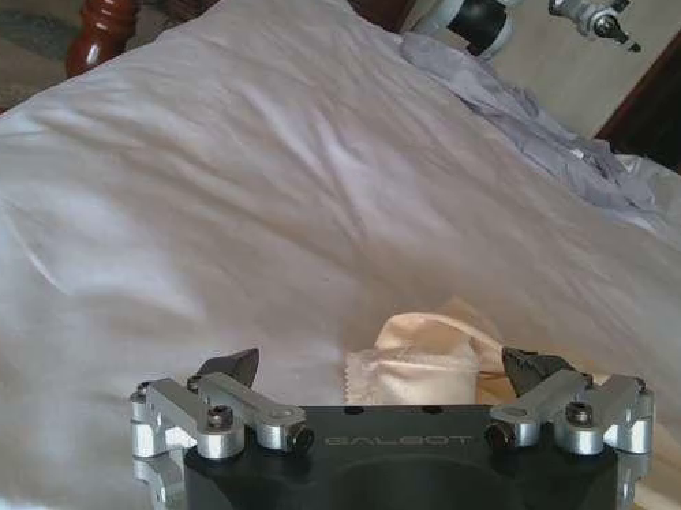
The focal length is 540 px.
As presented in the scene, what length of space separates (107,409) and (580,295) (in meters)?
0.473

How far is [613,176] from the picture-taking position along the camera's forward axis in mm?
1006

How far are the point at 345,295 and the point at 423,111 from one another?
56.3cm

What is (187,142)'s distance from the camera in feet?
1.243

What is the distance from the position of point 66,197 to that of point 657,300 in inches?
25.58

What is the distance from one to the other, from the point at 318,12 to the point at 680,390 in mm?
888

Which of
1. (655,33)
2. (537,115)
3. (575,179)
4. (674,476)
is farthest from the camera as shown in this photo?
(655,33)

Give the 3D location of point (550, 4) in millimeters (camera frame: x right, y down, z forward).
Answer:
(792, -944, 1965)

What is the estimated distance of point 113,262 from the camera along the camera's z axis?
24.9 cm

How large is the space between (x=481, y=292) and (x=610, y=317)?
8.19 inches

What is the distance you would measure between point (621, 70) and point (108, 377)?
3790 mm

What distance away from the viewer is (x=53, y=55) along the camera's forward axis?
5.707ft

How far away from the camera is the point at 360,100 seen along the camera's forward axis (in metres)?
0.691

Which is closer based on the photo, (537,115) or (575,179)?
(575,179)

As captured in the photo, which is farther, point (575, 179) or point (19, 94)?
point (19, 94)

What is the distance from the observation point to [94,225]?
262 millimetres

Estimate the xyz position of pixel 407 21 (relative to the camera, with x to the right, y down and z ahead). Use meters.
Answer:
(0.383, -1.339, 3.015)

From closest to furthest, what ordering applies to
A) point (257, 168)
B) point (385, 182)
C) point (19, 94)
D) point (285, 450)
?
point (285, 450) < point (257, 168) < point (385, 182) < point (19, 94)

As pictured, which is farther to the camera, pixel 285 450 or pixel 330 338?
pixel 330 338

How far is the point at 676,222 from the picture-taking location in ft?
4.071

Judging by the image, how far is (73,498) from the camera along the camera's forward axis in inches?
6.49

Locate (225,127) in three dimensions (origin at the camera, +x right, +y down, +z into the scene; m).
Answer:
(-0.090, -0.101, 0.423)

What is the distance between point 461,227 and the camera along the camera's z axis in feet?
1.642
